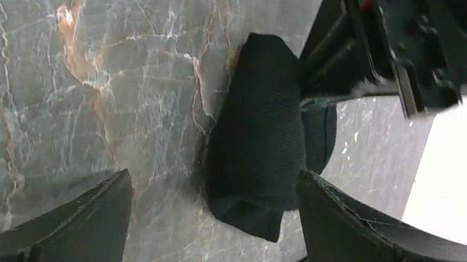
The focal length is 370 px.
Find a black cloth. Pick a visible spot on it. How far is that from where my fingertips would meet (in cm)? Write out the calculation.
Where the fingertips would meet: at (214, 177), depth ~ 15.0 cm
Black cloth: at (258, 148), depth ~ 17.3 cm
Forward = object depth - fingertip depth = 17.3 - 15.0 = 2.3 cm
Right of the fingertips ~ 2.1 cm
Down from the fingertips ~ -1.1 cm
Total distance = sqrt(forward**2 + right**2 + down**2) = sqrt(2.3**2 + 2.1**2 + (-1.1)**2) = 3.3 cm
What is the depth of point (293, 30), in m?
0.23
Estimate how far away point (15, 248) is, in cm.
7.2
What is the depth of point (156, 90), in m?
0.16
